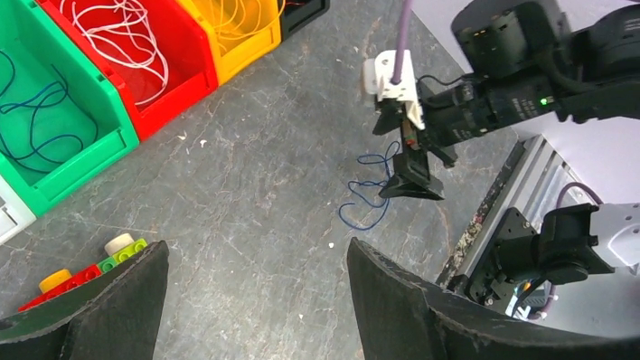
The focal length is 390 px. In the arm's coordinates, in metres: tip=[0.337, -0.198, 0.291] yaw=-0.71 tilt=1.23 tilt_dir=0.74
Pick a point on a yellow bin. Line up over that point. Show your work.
Yellow bin: at (233, 6)
Where the gripper would land: (165, 304)
Gap right in the image ≈ 0.051 m
Gap up in the image ≈ 0.375 m
Image right, in the arm's axes = (cos(yaw), sin(yaw)) = (cos(-0.71), sin(-0.71)) = (0.758, -0.652)
Image up, in the arm's axes = (-sin(yaw), cos(yaw)) = (0.652, 0.758)
Move = gap right × image right + gap up × image up = 0.051 × (0.758, -0.652) + 0.375 × (0.652, 0.758) = (0.283, 0.251) m
Goal = tip + move = (0.337, -0.198) + (0.283, 0.251) = (0.620, 0.053) m
Distance to move = √(0.283² + 0.251²) = 0.378 m
Lined up before the move (within 0.02 m)? 0.378 ≥ 0.02, so no
